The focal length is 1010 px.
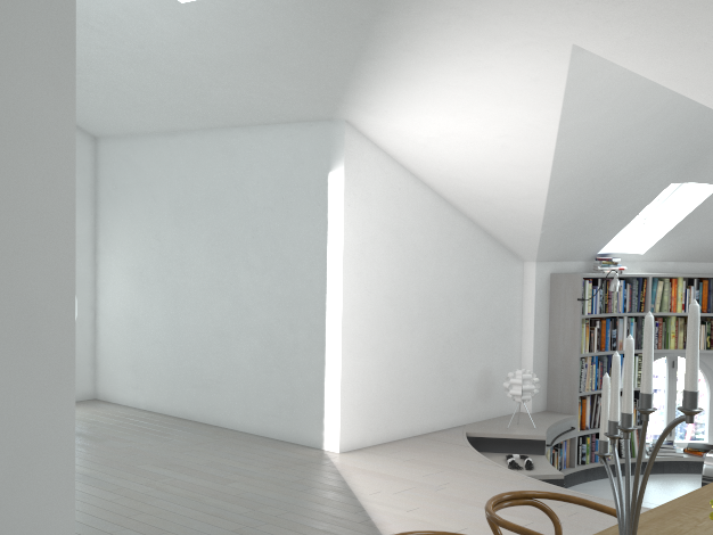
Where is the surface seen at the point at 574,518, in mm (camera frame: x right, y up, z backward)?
(1357, -1563, -6257)

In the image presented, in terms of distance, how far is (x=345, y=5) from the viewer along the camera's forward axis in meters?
6.18

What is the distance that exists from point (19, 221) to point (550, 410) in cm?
629

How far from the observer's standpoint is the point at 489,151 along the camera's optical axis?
7616 millimetres

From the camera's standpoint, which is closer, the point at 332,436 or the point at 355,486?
the point at 355,486

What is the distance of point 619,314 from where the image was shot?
10.1 meters

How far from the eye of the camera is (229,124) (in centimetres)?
864

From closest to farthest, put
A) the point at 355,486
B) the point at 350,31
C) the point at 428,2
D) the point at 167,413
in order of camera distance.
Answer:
the point at 428,2 < the point at 350,31 < the point at 355,486 < the point at 167,413

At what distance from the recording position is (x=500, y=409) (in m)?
9.62

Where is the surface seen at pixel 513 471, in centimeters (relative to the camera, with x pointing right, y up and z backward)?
(116, -151, -743)

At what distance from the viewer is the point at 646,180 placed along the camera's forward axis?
347 inches

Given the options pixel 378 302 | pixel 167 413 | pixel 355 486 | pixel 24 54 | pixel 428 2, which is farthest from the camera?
pixel 167 413

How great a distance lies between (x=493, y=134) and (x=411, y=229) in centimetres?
144

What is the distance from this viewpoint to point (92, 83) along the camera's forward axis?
8.66 meters

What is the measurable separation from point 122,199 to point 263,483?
3.90 metres

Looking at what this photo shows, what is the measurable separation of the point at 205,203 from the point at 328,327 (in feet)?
5.94

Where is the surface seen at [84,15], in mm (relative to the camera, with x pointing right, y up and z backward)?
(-1985, 1842, -7408)

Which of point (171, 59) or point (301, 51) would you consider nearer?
point (301, 51)

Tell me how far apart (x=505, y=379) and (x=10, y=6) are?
564cm

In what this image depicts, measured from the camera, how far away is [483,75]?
6522 millimetres

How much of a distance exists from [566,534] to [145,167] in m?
5.45

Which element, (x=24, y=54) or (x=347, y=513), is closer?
(x=24, y=54)

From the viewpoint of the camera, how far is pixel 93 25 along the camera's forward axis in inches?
296
